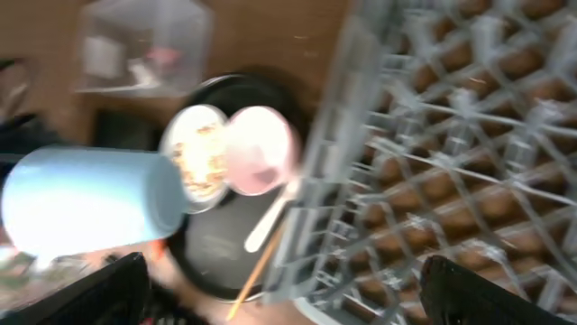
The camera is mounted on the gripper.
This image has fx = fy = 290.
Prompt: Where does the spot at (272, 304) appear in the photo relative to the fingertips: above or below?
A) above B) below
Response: B

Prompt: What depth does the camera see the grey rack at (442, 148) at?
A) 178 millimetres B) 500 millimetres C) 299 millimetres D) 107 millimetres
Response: C

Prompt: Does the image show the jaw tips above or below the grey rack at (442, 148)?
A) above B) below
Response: B

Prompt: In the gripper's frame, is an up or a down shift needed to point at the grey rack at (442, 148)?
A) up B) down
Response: B

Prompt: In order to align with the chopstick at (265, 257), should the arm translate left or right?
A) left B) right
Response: A

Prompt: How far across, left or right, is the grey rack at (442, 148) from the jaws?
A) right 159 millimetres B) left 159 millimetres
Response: A

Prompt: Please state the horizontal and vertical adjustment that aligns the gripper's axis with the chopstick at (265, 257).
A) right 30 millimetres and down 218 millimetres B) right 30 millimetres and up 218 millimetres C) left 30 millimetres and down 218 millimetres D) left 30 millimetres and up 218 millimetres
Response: C

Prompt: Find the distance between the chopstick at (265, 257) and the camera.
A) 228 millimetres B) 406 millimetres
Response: B

